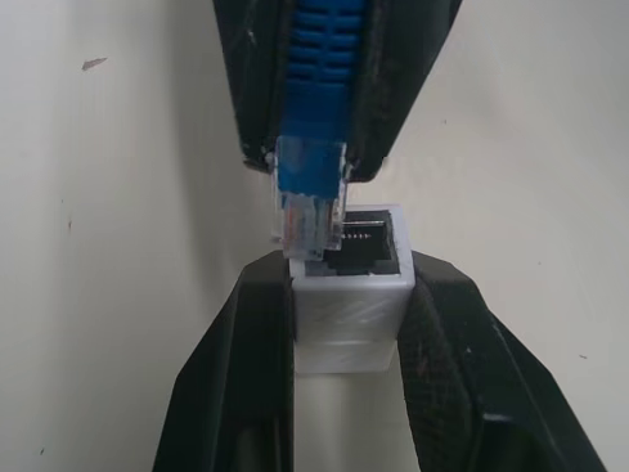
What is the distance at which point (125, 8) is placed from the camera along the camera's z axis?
0.512 feet

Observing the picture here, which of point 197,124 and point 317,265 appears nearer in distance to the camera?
point 317,265

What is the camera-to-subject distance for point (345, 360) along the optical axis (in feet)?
0.324

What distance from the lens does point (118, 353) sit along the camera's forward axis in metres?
0.115

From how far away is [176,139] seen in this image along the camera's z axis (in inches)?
5.45

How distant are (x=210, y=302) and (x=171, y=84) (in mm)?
68

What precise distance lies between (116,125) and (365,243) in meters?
0.090

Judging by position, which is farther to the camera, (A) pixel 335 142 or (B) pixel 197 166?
(B) pixel 197 166

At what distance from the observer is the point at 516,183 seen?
0.136 m

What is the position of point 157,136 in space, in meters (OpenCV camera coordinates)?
(-0.044, -0.028, 0.139)

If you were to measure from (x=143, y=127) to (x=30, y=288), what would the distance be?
0.052m

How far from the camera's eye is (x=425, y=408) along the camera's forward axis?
77 mm

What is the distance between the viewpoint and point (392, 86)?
0.061m

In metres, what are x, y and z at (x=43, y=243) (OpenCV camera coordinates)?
(-0.068, 0.002, 0.125)

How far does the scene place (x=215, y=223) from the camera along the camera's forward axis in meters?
0.129

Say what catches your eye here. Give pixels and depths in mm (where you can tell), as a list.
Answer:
- small clear plug [308,199]
- small whitish-grey boxy plastic coupler [350,319]: 88 mm

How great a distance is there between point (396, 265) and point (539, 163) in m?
0.077
